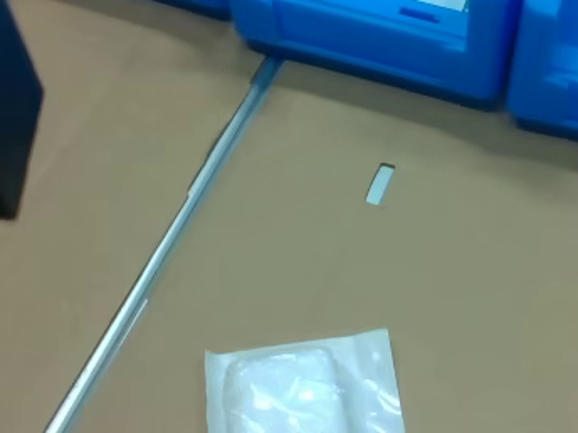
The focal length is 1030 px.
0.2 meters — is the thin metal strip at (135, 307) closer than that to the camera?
No
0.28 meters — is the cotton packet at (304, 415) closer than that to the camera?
No
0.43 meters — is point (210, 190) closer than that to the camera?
No
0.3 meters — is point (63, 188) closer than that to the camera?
No
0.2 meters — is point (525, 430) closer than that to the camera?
No
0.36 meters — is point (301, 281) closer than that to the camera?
No
